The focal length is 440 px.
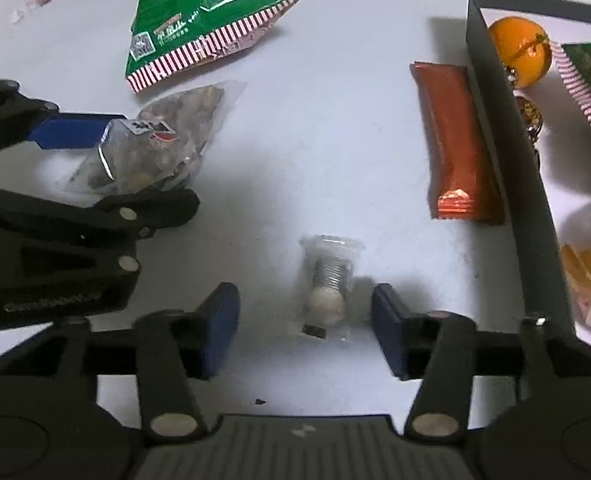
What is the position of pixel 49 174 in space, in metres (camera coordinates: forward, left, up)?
(0.242, 0.151, 0.036)

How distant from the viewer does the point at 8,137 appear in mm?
168

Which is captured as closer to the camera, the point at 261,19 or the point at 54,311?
the point at 54,311

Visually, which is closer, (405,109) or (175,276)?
(175,276)

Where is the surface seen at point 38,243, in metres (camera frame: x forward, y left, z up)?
(0.122, 0.080, -0.003)

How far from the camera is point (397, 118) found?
23.2 centimetres

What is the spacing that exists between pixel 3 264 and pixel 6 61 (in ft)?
1.190

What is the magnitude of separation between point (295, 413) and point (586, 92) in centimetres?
20.4

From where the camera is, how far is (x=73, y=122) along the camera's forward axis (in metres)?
0.189

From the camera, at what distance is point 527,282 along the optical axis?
0.161 m

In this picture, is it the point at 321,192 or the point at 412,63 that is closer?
the point at 321,192

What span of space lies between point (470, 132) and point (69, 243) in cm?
18.4

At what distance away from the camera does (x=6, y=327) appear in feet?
0.358

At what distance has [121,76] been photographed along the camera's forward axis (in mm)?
291

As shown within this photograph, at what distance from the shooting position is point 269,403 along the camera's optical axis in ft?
0.519

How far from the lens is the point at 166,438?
5.7 centimetres

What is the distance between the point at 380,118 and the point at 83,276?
17.3 centimetres
